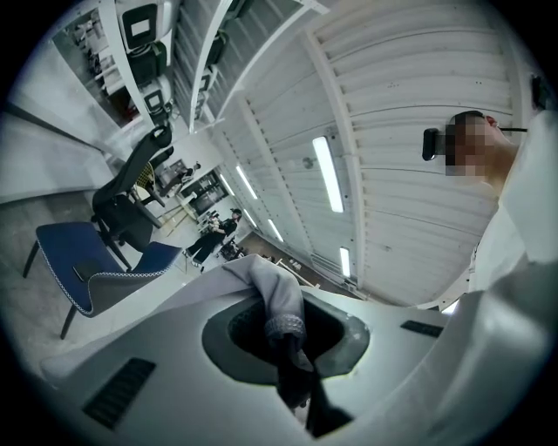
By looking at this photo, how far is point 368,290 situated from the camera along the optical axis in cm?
350.8

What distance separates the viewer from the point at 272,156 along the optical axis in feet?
9.600

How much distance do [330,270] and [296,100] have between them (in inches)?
181.33

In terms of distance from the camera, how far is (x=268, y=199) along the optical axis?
180.40 inches

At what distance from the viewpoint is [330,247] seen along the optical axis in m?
3.743

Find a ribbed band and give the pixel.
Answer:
(286, 326)

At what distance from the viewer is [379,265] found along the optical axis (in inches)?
99.83

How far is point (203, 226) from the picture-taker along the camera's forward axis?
4.822 m

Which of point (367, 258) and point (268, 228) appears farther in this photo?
point (268, 228)

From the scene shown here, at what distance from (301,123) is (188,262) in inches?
130.57

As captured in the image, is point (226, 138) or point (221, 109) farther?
point (226, 138)

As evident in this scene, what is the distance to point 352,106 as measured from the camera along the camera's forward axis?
1167 mm

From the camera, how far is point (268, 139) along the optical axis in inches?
105.07

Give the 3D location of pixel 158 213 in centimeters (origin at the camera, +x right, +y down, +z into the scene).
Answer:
(-278.7, -17.3, 236.5)

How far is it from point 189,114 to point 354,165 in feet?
6.750

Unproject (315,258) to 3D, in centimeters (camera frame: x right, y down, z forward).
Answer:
(122.8, 132.5, 456.2)

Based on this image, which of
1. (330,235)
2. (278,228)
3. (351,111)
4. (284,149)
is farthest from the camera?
(278,228)

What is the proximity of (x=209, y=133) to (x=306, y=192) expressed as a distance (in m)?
4.201
